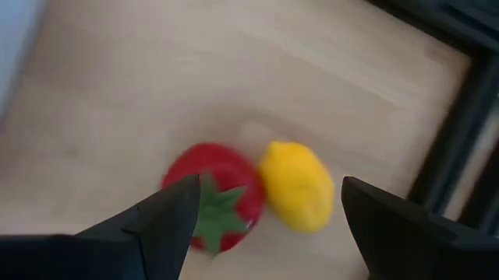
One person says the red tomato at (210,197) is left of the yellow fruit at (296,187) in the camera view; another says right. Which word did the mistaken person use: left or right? right
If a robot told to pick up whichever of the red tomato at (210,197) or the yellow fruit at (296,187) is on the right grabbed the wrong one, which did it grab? the red tomato
